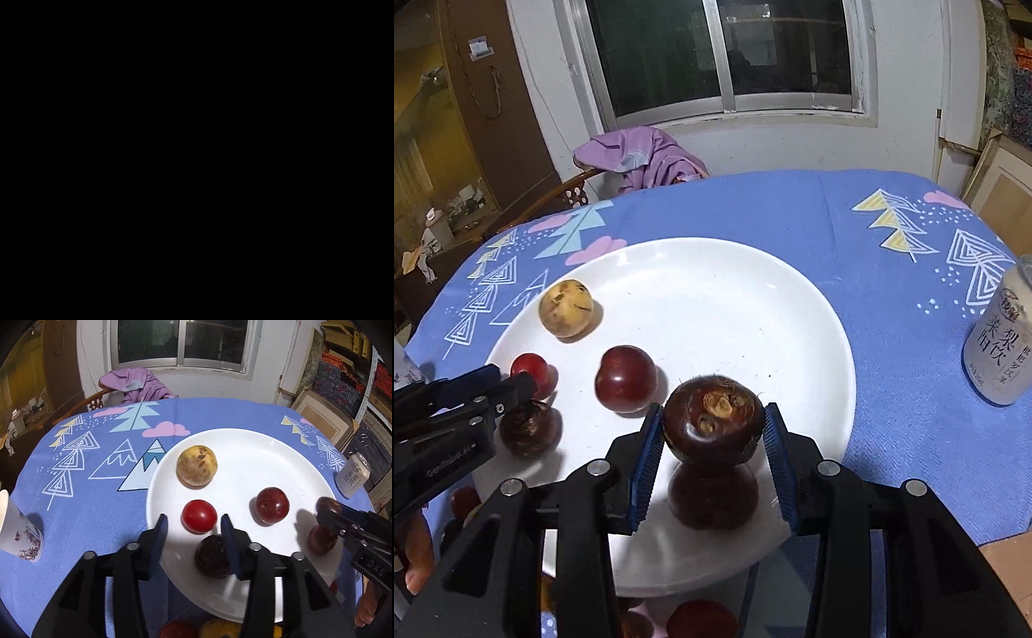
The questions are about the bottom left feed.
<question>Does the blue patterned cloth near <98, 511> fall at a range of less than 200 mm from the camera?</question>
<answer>yes</answer>
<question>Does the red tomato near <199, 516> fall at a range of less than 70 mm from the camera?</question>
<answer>no</answer>
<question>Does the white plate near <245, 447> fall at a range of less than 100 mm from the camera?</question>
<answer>no</answer>
